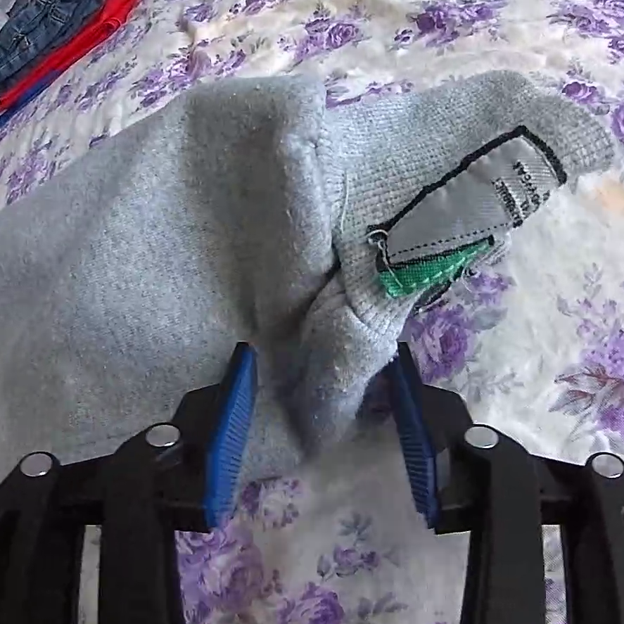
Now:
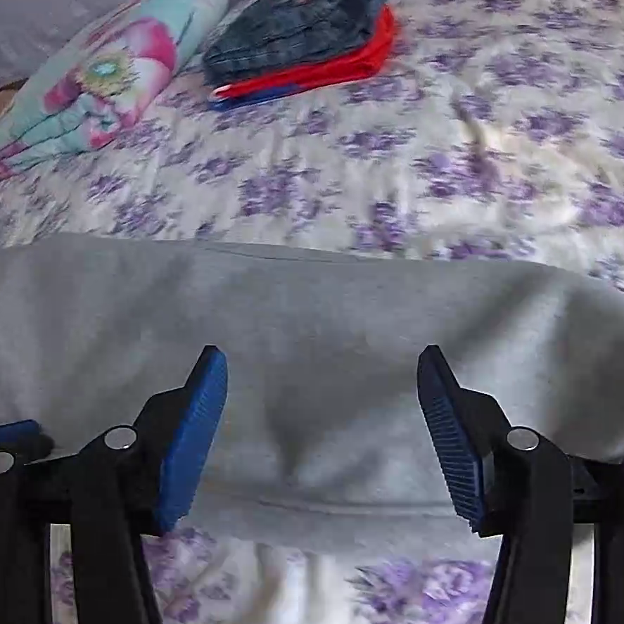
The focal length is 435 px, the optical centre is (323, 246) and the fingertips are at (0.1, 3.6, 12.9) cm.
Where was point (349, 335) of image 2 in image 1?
[19, 260]
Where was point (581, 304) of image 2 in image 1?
[199, 117]
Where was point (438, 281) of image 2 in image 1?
[82, 169]
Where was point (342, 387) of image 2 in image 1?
[30, 318]
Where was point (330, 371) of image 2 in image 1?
[17, 307]
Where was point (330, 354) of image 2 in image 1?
[18, 288]
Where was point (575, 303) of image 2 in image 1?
[194, 120]
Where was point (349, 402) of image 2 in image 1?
[29, 330]
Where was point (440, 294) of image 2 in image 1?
[82, 180]
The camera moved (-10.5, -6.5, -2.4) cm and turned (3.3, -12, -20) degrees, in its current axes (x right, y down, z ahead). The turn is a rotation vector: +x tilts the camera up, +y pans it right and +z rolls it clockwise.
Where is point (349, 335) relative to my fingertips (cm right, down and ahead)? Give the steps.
Match in image 1: (19, 260)
Lens distortion: too large to triangulate
Depth by eye: about 21.3 cm
Right of the camera = (x - centre x) * depth / focal length = (349 - 323) * 21.3 / 435 = 1.3 cm
Down from the camera = (y - centre y) * depth / focal length = (335 - 246) * 21.3 / 435 = 4.4 cm
Offset = (right, down, depth) - fingertips = (1.3, 4.4, 21.3) - (0.1, 3.6, 12.9) = (1.2, 0.8, 8.4) cm
Would the fingertips close on that exact spot? no
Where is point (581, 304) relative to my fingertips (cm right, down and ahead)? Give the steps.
Match in image 1: (199, 117)
Lens distortion: too large to triangulate
Depth by eye: about 15.7 cm
Right of the camera: about 10.7 cm
Down from the camera: about 2.4 cm
Offset = (right, down, depth) - fingertips = (10.7, 2.4, 15.7) - (0.1, 3.6, 12.9) = (10.6, -1.2, 2.8) cm
Would the fingertips close on that exact spot? no
